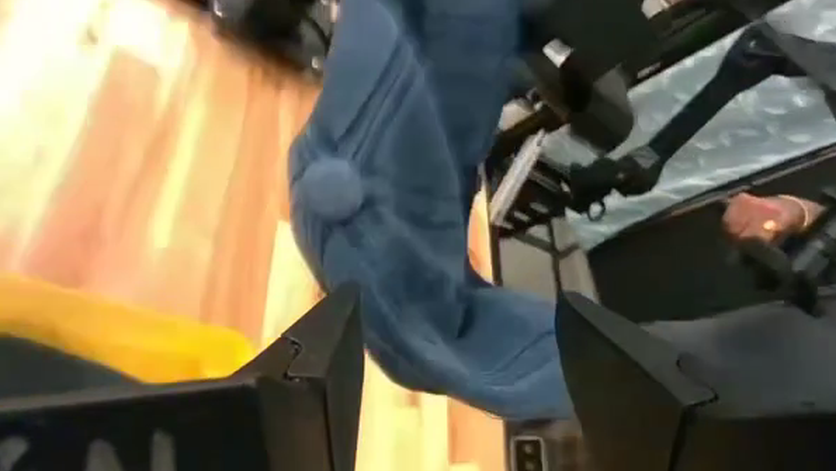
How far the fingers are from the yellow bin at [163, 349] (inches)? A rough figure will do.
It measures 12 in.

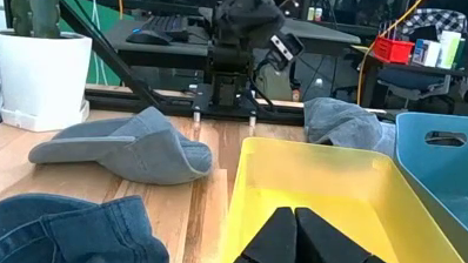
How far the fingers are from the yellow tray at [342, 181] (inches)? A rough figure will do.
It measures 16 in.

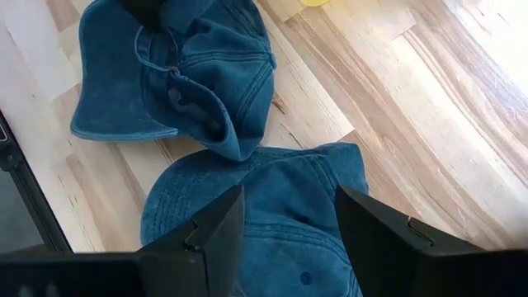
How far the fingers are from the dark blue denim hat at [178, 81] (inches)? A rough figure will do.
It measures 8 in.

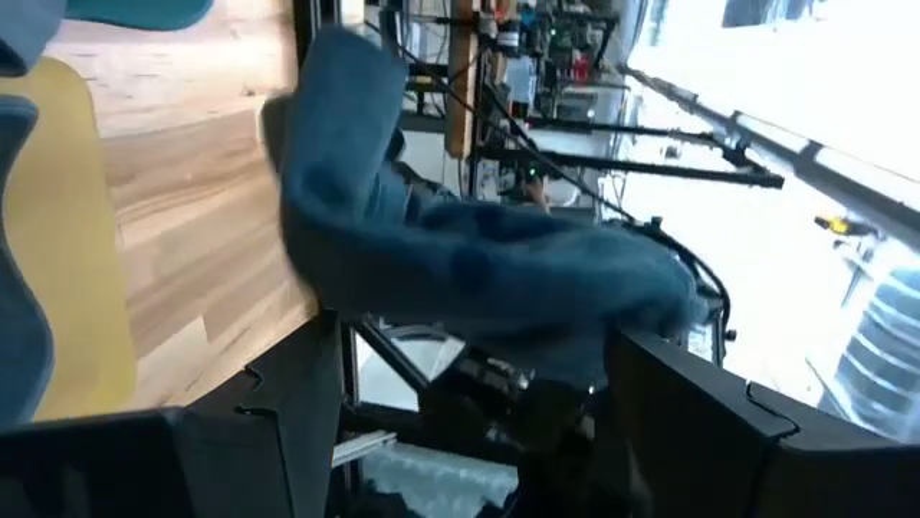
How far the fingers are from the yellow tray at [59, 215] (inches)? A rough figure will do.
It measures 11 in.

